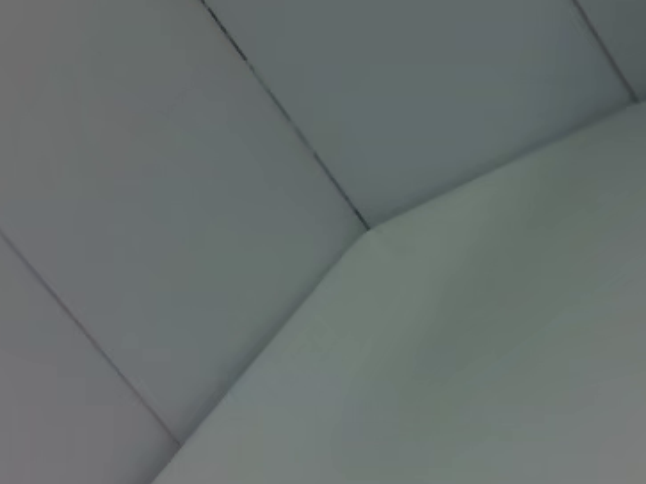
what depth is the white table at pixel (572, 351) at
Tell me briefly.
Roughly 0.671 meters from the viewpoint.
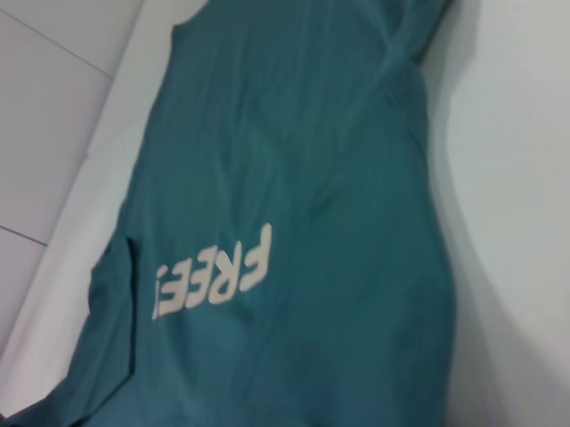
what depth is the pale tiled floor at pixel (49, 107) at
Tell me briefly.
Roughly 1.038 meters from the viewpoint.
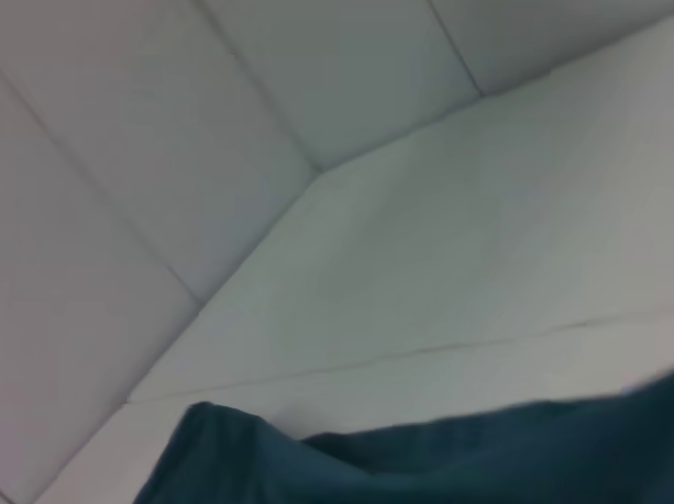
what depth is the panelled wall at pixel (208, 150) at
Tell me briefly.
Roughly 1.136 meters from the viewpoint.
